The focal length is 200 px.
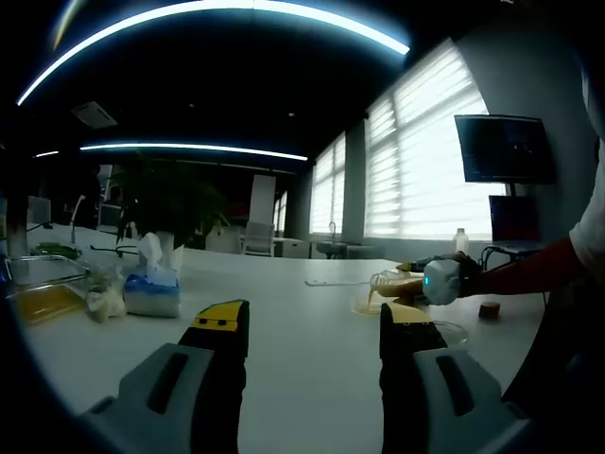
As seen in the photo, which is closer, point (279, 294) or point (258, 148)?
point (279, 294)

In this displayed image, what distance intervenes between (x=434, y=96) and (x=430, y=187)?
920mm

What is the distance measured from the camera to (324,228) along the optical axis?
12.371 feet

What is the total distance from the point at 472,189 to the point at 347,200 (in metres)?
1.980

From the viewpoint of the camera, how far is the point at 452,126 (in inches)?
48.53

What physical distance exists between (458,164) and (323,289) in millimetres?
1430

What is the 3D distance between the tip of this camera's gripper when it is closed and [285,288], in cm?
52.7

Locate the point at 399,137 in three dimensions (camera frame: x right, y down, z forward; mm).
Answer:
(994, -899, 1922)

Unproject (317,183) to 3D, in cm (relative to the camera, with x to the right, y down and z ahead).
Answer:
(18.0, -82.5, 451.6)

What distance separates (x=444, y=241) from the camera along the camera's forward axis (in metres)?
1.303

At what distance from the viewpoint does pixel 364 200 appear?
99.50 inches

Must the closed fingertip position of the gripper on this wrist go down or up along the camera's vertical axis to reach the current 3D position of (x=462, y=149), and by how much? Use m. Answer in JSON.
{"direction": "up", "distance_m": 0.394}

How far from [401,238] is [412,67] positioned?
1981mm

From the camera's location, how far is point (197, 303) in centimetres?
36.8

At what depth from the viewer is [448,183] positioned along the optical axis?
131.5cm

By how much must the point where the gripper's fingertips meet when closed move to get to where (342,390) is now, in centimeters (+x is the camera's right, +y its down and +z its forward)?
(3.9, 13.6, 3.2)

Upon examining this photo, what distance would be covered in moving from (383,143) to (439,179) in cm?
100.3

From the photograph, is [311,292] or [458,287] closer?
[458,287]

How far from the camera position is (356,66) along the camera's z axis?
6.666 ft

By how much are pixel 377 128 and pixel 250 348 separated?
269.0cm

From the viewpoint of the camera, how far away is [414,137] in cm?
169.8

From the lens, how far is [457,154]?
1.219 metres

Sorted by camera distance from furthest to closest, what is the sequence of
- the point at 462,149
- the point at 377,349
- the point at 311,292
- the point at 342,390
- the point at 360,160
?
the point at 360,160
the point at 462,149
the point at 311,292
the point at 377,349
the point at 342,390

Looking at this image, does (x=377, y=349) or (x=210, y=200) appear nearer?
(x=377, y=349)

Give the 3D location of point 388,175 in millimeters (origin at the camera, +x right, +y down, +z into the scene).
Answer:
(888, -493, 2101)

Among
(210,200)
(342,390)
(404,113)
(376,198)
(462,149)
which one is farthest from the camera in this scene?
(376,198)

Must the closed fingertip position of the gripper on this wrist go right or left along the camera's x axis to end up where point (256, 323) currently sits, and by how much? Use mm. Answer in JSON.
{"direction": "left", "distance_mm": 95}
